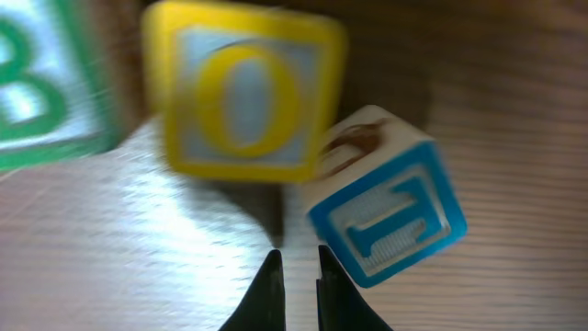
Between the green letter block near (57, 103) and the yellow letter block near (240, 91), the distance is 0.029 metres.
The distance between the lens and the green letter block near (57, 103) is 0.048 metres.
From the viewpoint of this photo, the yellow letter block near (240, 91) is 0.052 metres away.
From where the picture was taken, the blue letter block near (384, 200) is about 0.070 metres away.
